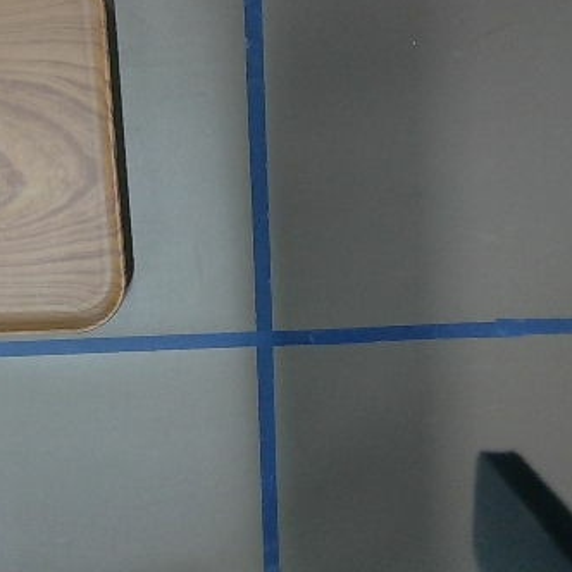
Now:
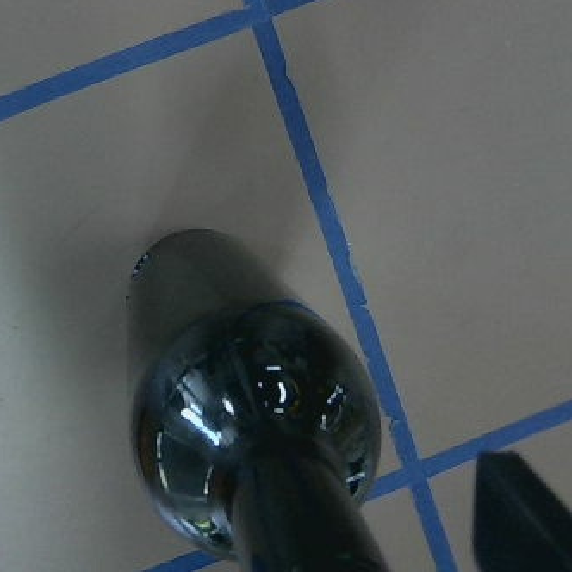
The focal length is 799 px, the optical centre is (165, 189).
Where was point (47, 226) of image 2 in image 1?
[468, 24]
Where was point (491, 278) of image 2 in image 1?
out of view
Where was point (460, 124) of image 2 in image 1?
out of view
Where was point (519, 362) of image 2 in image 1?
out of view
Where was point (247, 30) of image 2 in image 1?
out of view
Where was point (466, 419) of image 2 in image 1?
out of view
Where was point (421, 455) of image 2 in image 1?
out of view
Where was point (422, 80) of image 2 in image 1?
out of view
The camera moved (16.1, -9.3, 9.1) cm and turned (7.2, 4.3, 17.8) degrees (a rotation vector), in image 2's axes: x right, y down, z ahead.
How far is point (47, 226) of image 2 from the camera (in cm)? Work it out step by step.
Same point in image 1: (468, 24)
Lens distortion: small
With the camera's turn undone = (468, 24) rotated by (-7.2, -4.3, -17.8) degrees = (350, 56)
Disparity in x = 350 - 47 = 303 px
Pixels from centre = 350 - 165 = 185 px
Depth = (focal length · move right - pixels from centre · move ahead) / disparity = (799 · 16.1 - 185 · 9.1) / 303 = (12863.9 - 1683.5) / 303 = 11180.4 / 303 = 36.9 cm
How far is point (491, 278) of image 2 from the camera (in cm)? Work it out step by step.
Same point in image 1: out of view, so can't triangulate
Estimated depth ≈ 38.9 cm
